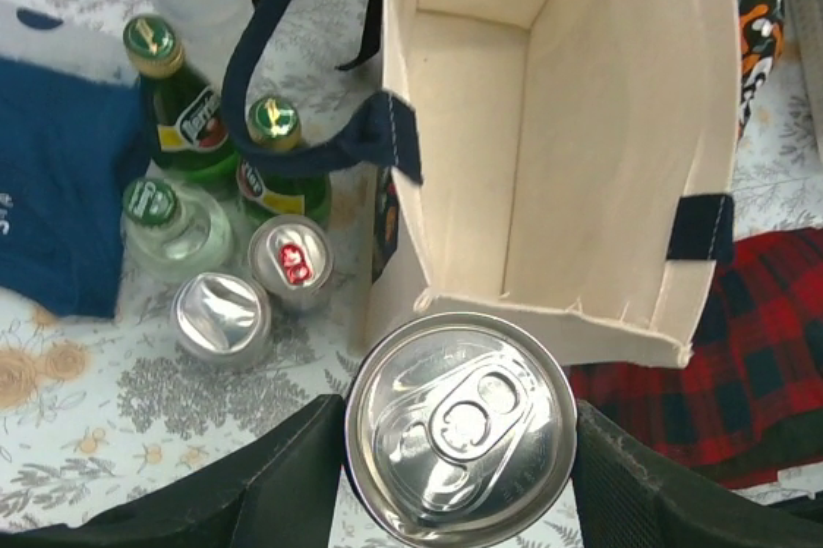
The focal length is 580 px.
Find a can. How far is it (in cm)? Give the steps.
Location: (460, 416)
Opposite edges: (346, 432), (574, 432)
Size in the image = 574 - 346 = 228 px
True size ≈ 5.2 cm
Depth = focal length × true size / size in the image = 580 × 5.2 / 228 = 13.2 cm
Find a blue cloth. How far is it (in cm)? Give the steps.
Location: (73, 148)
Opposite edges: (74, 76), (74, 314)
Size in the image = 314 - 76 = 238 px
True size ≈ 18.4 cm
Depth = focal length × true size / size in the image = 580 × 18.4 / 238 = 44.8 cm
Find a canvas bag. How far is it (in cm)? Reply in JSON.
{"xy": [554, 202], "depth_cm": 47.6}
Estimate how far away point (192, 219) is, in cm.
34.3
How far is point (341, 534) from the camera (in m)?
0.479
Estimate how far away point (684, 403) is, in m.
0.484
